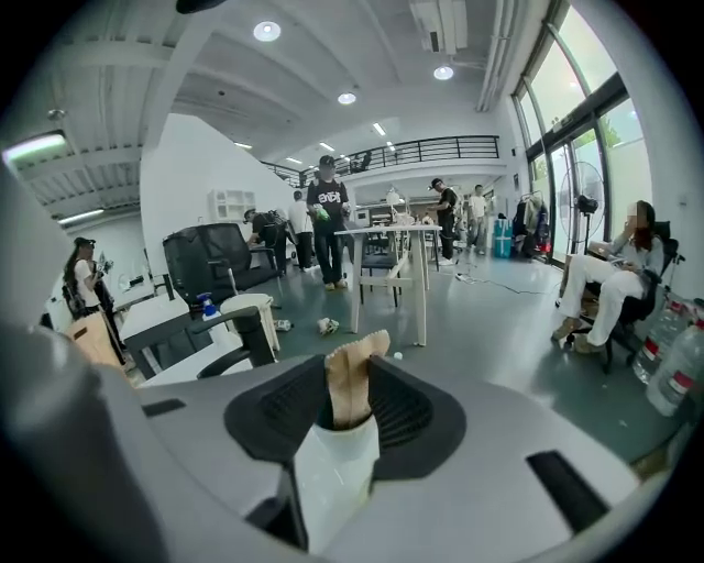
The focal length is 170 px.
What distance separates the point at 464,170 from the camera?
3749mm

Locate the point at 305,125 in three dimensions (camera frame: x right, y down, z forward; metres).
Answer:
(-1.720, -5.658, 4.815)

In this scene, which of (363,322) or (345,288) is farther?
(345,288)

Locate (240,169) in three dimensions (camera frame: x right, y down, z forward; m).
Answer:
(-2.417, -2.338, 2.850)

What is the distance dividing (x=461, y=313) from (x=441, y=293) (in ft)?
1.51

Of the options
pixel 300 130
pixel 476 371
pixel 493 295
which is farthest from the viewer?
pixel 300 130

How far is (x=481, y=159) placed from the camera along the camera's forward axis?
336.7cm

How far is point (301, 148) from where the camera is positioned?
591.0 centimetres

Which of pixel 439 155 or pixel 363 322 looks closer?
pixel 363 322

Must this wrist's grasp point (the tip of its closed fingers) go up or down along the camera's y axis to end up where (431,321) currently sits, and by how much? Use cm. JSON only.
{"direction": "down", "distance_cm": 30.3}

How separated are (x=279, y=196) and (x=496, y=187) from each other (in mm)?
6406

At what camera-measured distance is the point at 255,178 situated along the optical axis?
127.18 inches

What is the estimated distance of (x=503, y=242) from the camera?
284.3 centimetres

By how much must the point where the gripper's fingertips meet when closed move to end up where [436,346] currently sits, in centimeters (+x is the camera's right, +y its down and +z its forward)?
(55.3, 39.8, 84.9)

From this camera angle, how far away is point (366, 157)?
5151 mm

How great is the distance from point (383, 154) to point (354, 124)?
5.642ft

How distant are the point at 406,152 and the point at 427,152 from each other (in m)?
0.70

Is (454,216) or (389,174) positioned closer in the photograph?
(454,216)

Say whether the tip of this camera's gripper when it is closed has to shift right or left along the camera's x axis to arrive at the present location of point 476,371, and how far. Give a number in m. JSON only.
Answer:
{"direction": "right", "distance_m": 0.698}

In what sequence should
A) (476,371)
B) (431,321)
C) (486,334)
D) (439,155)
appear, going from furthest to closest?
1. (439,155)
2. (431,321)
3. (486,334)
4. (476,371)

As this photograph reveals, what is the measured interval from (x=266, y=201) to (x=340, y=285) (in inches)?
120.91

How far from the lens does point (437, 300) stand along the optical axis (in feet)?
5.05

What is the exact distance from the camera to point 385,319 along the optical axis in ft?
4.38

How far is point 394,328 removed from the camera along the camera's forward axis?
47.43 inches

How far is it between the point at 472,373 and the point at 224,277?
6.260 feet

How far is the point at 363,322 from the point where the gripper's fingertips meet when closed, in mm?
1250

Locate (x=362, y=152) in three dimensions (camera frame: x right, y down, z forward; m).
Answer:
(0.402, -4.493, 5.149)
